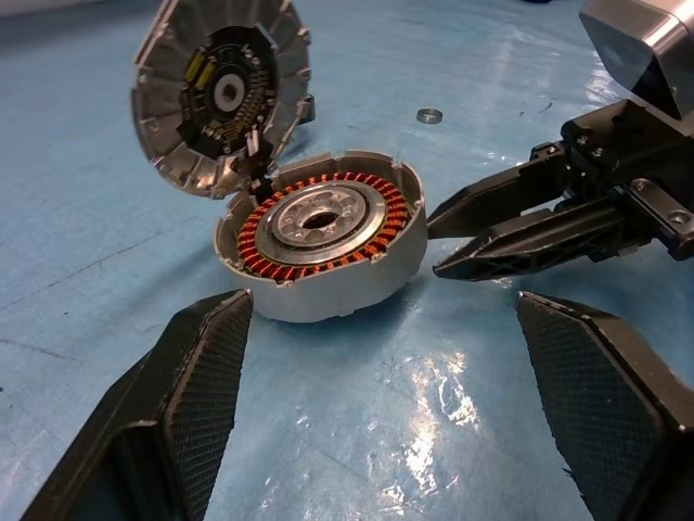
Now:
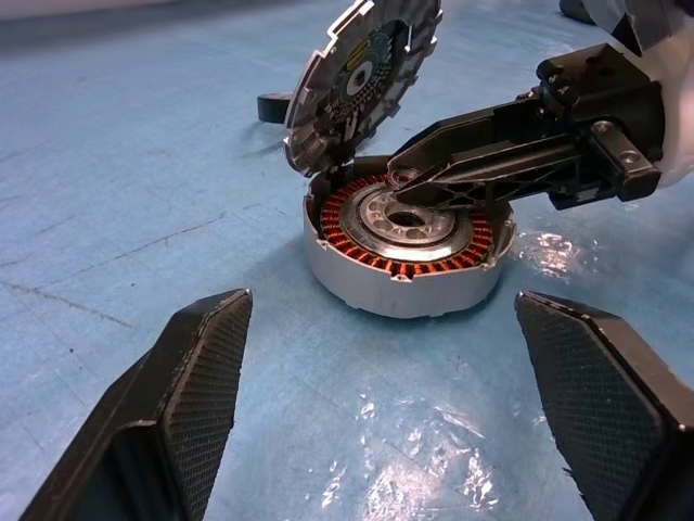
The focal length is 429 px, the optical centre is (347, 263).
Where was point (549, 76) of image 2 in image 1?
moved
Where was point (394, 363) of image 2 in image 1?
[329, 371]
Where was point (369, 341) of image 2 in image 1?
[305, 351]
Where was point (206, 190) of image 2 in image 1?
[142, 206]
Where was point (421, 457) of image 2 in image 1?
[353, 463]
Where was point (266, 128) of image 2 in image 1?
hidden
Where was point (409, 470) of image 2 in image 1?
[342, 477]
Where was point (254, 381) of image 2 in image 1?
hidden
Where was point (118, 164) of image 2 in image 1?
[49, 184]
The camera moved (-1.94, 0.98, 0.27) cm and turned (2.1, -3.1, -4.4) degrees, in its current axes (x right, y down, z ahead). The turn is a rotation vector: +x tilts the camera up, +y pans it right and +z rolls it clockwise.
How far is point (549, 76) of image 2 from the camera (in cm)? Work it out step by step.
Match in image 1: it moved, so can't triangulate
Depth by eye ≈ 17.2 cm
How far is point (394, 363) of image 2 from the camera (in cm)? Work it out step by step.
Match in image 1: (329, 371)
Lens distortion: small
Without the rotation = (329, 371) rotated by (-2.1, 3.1, 4.4) degrees = (343, 387)
Parallax in x = 343 - 394 = -51 px
Pixels from centre = 343 - 347 = -4 px
Depth = (focal length * move right - pixels from centre * move ahead) / parallax = (429 * (-1.94) - (-4) * 0.27) / (-51) = (-832.26 - (-1.08)) / (-51) = -831.18 / (-51) = 16.3 cm
